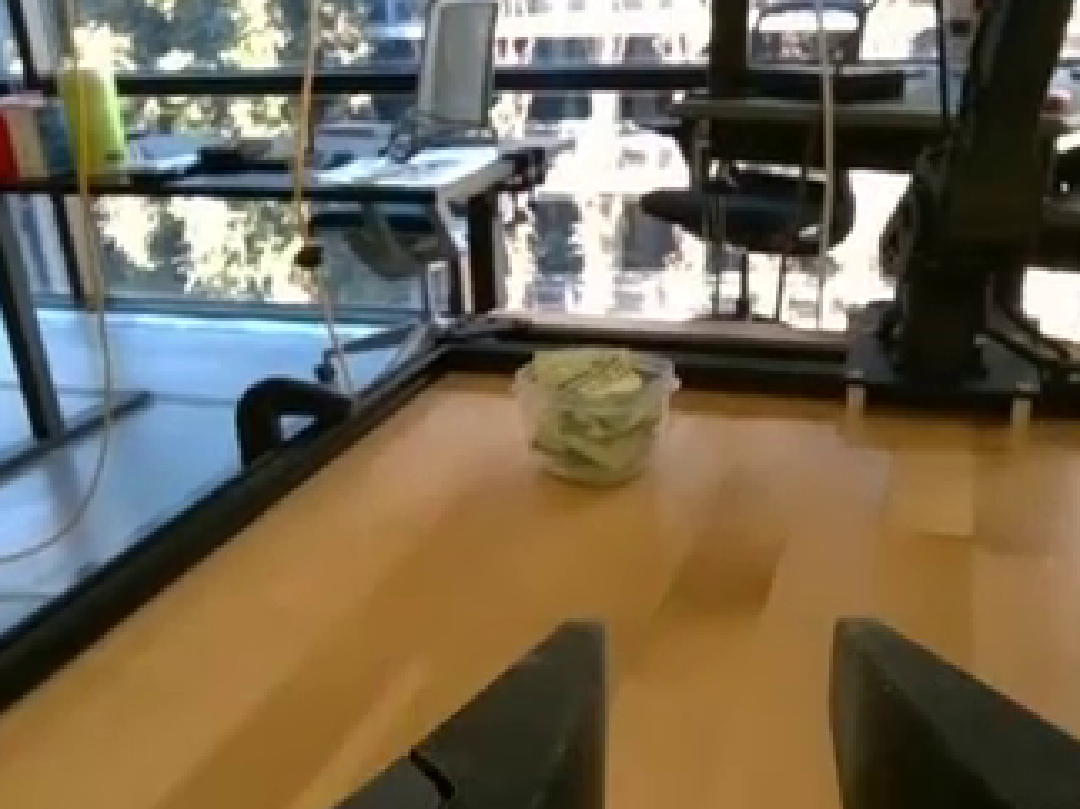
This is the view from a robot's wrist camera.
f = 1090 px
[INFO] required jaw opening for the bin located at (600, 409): 8.2 centimeters
